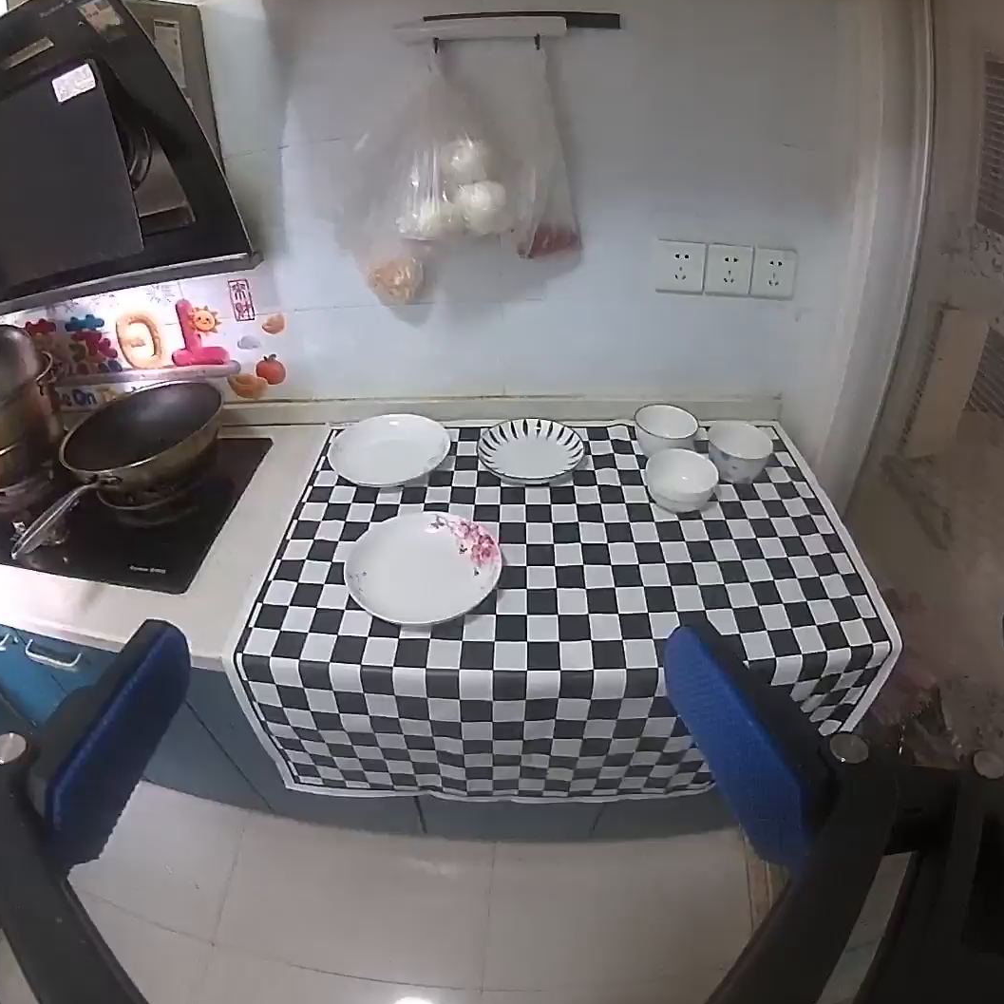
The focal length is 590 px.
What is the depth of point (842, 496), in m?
0.792
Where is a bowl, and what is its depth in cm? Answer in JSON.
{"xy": [681, 478], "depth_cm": 75.6}
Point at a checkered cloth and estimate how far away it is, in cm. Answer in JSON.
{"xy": [527, 696], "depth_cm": 56.5}
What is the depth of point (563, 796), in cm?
69.6
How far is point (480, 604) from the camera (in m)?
0.645
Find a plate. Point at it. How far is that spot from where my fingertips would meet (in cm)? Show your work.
Where the fingertips would meet: at (425, 605), depth: about 13.1 cm
Plate: at (417, 568), depth: about 70.4 cm
Ahead = object depth - fingertip depth = 70.4 - 13.1 = 57.3 cm
Right of the fingertips: about -1.1 cm
Down from the fingertips: about 10.5 cm
Total distance = sqrt(ahead^2 + right^2 + down^2) = sqrt(57.3^2 + (-1.1)^2 + 10.5^2) = 58.3 cm
